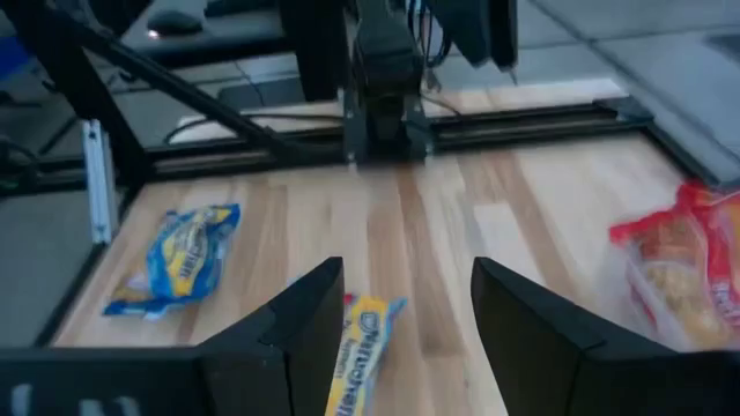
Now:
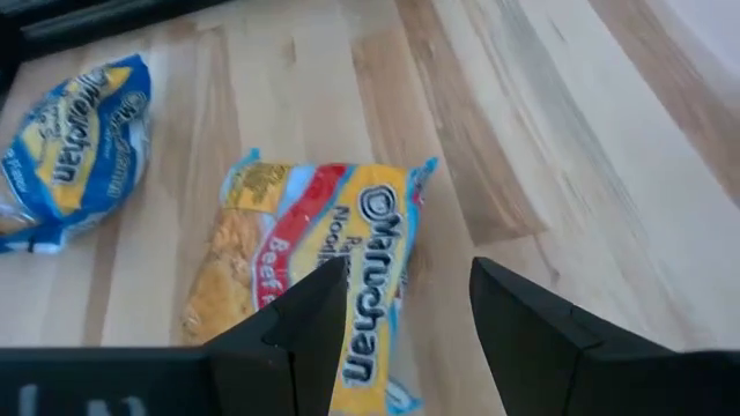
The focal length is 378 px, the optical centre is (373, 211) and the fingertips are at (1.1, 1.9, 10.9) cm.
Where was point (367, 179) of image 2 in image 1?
[364, 306]
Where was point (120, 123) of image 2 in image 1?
[215, 242]
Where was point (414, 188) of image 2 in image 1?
[390, 316]
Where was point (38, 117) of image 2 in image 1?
[175, 235]
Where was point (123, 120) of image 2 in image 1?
[216, 241]
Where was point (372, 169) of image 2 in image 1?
[368, 300]
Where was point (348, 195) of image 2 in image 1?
[352, 314]
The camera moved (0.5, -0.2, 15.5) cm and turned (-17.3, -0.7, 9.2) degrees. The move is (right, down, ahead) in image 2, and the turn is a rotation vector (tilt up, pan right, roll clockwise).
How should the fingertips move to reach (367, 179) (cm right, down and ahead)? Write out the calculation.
Match in image 1: (364, 306)
Lens distortion: small, but there's too little parallax to triangulate reliably
Estimated depth ≈ 19.6 cm
Right of the camera = (x − centre x) × depth ÷ focal length = (367 − 373) × 19.6 ÷ 378 = -0.3 cm
Down from the camera = (y − centre y) × depth ÷ focal length = (179 − 211) × 19.6 ÷ 378 = -1.7 cm
Offset = (right, down, depth) − fingertips = (-0.3, -1.7, 19.6) − (1.1, 1.9, 10.9) = (-1.4, -3.6, 8.7) cm
Between the fingers? no
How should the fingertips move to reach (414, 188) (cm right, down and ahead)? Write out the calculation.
Match in image 1: (390, 316)
Lens distortion: small
Corrected for the turn = (390, 316) rotated by (17.3, 0.7, -9.2) degrees = (401, 196)
Disparity in x = 401 − 414 = -13 px
Pixels from centre = 401 − 373 = 28 px
Depth = (focal length × move right − pixels from centre × move ahead) ÷ disparity = (378 × 0.5 − 28 × 15.5) ÷ (-13) = (189 − 434) ÷ (-13) = -245 ÷ (-13) = 18.8 cm
Right of the camera = (x − centre x) × depth ÷ focal length = (414 − 373) × 18.8 ÷ 378 = 2.0 cm
Down from the camera = (y − centre y) × depth ÷ focal length = (188 − 211) × 18.8 ÷ 378 = -1.1 cm
Offset = (right, down, depth) − fingertips = (2.0, -1.1, 18.8) − (1.1, 1.9, 10.9) = (0.9, -3.0, 7.9) cm
Between the fingers? no
